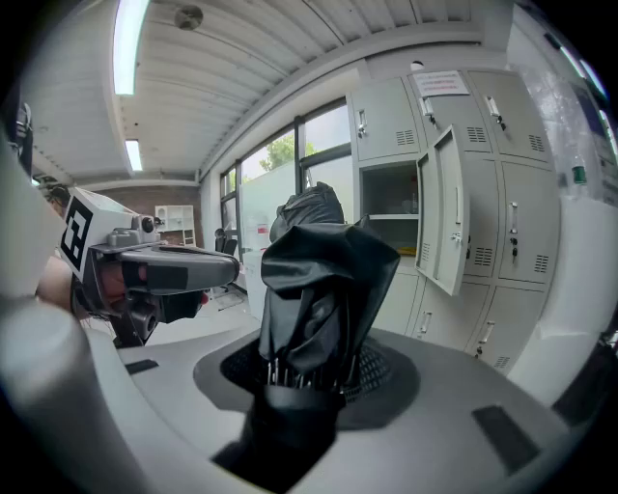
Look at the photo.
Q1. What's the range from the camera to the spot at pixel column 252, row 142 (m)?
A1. 2.118 meters

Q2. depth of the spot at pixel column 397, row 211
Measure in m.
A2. 0.820 meters

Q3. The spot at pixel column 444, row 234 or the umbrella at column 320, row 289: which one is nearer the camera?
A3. The umbrella at column 320, row 289

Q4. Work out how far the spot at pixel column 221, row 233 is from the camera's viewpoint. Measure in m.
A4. 2.269 meters

